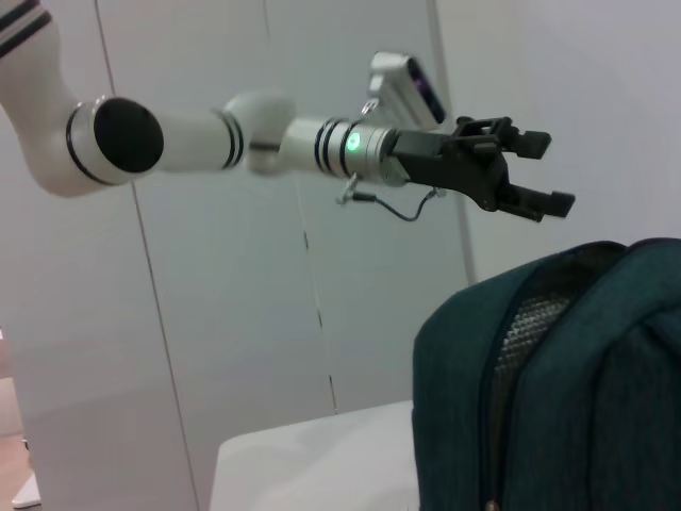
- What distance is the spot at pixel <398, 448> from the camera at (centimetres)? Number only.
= 65
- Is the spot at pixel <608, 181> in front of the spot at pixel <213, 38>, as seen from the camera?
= Yes
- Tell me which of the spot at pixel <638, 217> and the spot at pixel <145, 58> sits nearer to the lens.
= spot at pixel <638, 217>
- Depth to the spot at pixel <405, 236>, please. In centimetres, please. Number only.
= 150
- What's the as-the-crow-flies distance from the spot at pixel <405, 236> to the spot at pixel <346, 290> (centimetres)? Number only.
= 19
